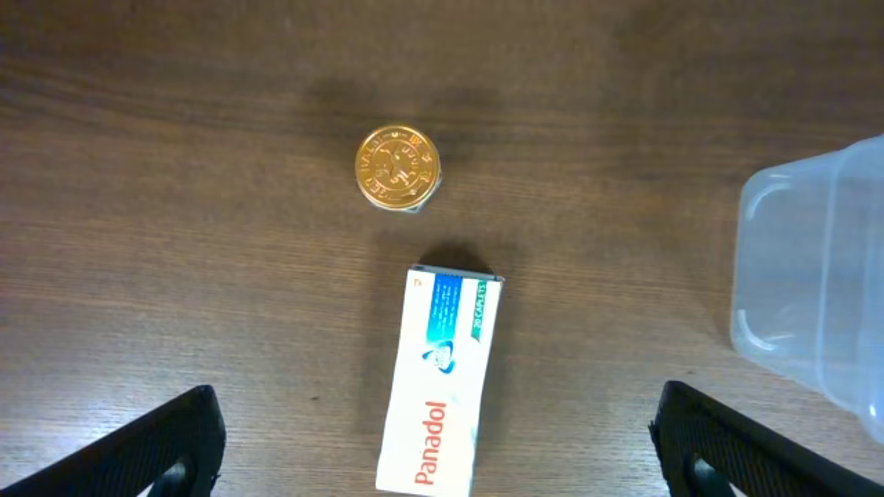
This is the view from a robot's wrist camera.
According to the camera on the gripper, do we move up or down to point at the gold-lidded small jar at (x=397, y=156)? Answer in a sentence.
Judging by the wrist camera, the tool tip reaches alignment with the gold-lidded small jar at (x=397, y=156) by moving up.

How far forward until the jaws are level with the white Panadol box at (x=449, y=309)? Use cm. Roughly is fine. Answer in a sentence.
The white Panadol box at (x=449, y=309) lies ahead of the gripper tips, along the gripper axis, by 12cm.

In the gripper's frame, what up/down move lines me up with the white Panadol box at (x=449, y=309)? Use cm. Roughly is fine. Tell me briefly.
Move 5cm down.

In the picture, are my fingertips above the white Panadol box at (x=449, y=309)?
No.

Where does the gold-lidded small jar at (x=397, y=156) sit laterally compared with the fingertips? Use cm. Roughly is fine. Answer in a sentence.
With respect to the gripper tips, the lateral displacement of the gold-lidded small jar at (x=397, y=156) is 2cm left.

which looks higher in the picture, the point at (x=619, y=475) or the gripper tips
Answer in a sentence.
The gripper tips are higher in the picture.

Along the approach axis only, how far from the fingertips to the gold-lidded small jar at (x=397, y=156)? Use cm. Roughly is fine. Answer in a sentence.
The gold-lidded small jar at (x=397, y=156) lies ahead of the gripper tips, along the gripper axis, by 14cm.

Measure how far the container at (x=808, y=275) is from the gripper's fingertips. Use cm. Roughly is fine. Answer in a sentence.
The gap from the gripper tips to the container at (x=808, y=275) is around 19cm.

